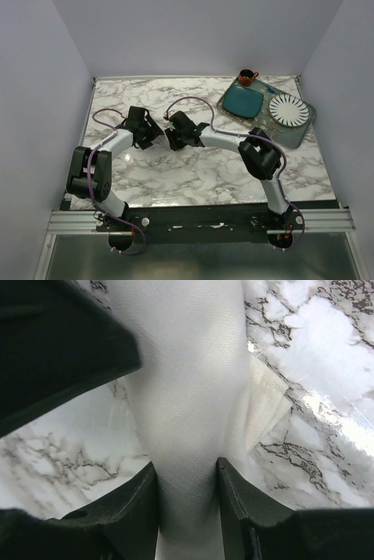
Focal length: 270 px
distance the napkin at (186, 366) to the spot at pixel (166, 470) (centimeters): 5.0
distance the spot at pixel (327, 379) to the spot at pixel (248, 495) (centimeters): 8.7
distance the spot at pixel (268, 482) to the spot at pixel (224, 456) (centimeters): 3.4
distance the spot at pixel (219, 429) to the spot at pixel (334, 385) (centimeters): 6.7
